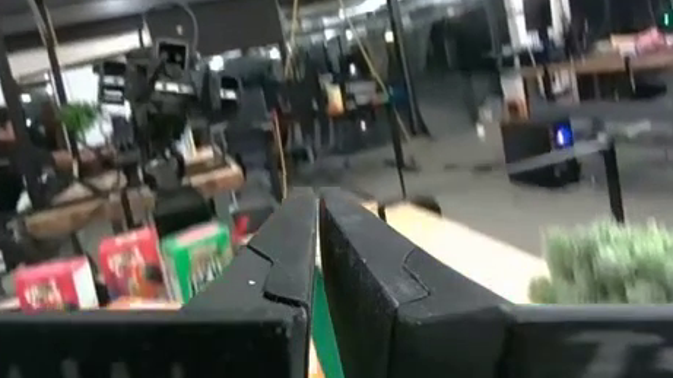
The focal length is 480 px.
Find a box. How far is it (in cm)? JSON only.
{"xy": [56, 286], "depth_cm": 54.6}
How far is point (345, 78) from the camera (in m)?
4.459
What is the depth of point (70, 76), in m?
3.674
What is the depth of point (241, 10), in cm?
418.7
